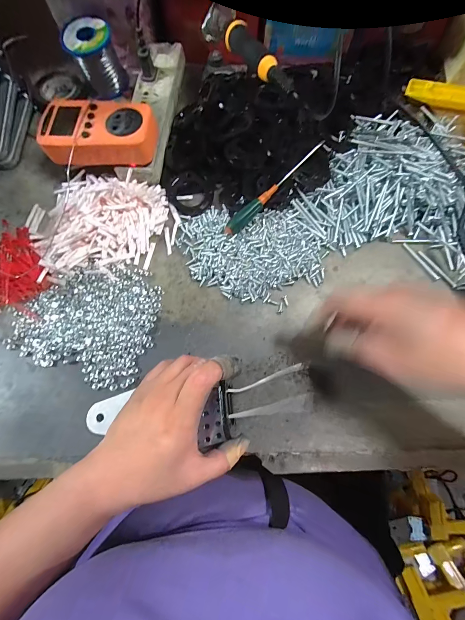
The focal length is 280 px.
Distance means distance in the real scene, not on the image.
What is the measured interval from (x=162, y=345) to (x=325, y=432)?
0.627 feet

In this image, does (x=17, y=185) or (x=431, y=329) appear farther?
(x=17, y=185)

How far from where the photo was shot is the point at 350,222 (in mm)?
345

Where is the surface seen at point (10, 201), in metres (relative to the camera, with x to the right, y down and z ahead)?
(-0.279, -0.137, 0.356)

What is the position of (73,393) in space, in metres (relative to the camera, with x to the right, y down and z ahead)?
(-0.167, 0.088, 0.297)

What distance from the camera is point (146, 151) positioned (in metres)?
0.322

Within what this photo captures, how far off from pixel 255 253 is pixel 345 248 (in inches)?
4.30

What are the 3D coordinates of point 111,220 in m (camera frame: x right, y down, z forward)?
(-0.141, -0.104, 0.328)

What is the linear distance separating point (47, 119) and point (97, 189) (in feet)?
0.292

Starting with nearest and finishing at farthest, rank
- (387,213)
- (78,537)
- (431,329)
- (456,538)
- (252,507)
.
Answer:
(431,329) → (78,537) → (252,507) → (387,213) → (456,538)

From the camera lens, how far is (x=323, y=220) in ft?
1.143

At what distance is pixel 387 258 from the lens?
1.119 feet

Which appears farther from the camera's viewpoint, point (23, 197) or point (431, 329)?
point (23, 197)

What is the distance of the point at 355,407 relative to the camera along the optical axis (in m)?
0.290

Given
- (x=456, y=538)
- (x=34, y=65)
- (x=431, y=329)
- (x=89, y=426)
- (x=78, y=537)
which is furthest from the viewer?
(x=456, y=538)

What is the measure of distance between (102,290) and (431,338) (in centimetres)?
31.5

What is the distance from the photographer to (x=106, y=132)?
30.8cm

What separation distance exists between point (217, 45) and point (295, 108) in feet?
0.466

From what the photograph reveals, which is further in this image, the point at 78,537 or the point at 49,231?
the point at 49,231

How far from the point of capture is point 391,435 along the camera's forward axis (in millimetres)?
287

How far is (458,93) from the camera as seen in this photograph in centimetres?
39.5

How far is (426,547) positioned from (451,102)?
1.153m

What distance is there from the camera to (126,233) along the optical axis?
33.2cm
